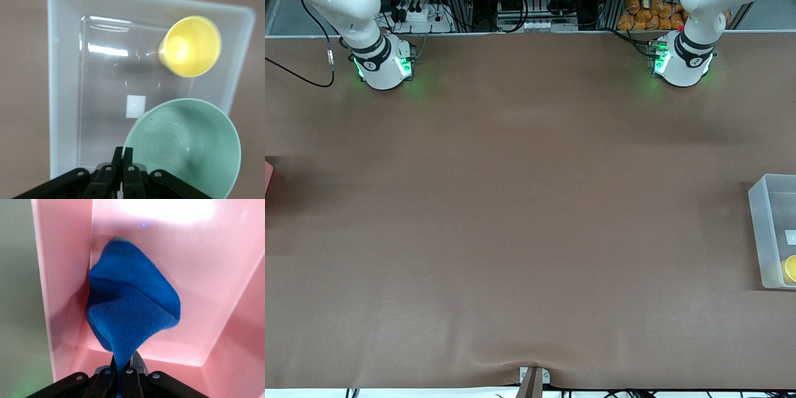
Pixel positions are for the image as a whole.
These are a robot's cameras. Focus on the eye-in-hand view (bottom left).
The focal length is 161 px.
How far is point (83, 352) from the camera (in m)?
0.279
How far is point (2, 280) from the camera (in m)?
0.244
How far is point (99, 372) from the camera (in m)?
0.118
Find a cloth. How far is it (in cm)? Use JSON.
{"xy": [130, 307], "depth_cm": 15.7}
